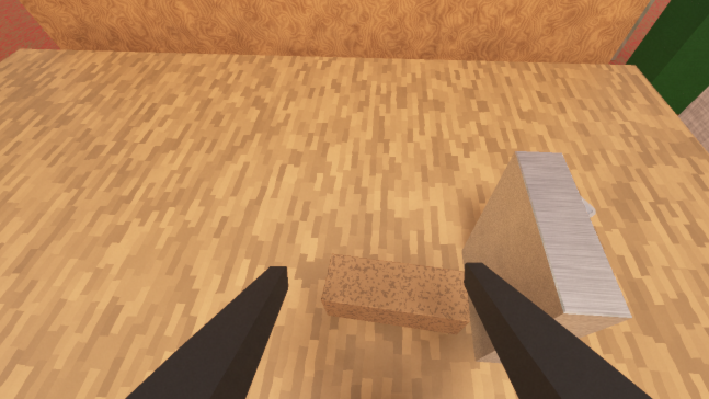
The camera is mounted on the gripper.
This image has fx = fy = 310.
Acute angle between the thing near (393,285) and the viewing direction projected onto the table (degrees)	76
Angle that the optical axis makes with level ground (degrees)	56
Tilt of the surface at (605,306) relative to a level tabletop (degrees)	0
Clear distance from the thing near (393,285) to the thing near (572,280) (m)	0.011
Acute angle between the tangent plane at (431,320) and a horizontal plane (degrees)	89
